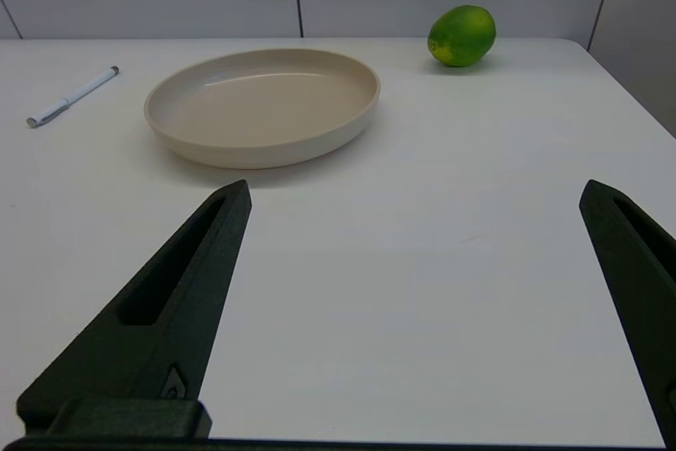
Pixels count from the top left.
* **camera depth of the beige oval plate:** 411 millimetres
* **the green lime breadth:** 73 millimetres
* **lens-to-green lime distance:** 454 millimetres
* **estimated 3D distance, the beige oval plate at (263, 106) to the green lime at (461, 36):** 219 millimetres
